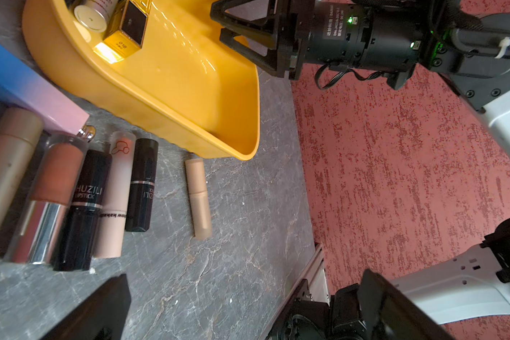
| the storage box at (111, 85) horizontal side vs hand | left |
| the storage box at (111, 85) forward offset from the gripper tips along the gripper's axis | 9.3 centimetres |
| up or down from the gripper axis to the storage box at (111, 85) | up |
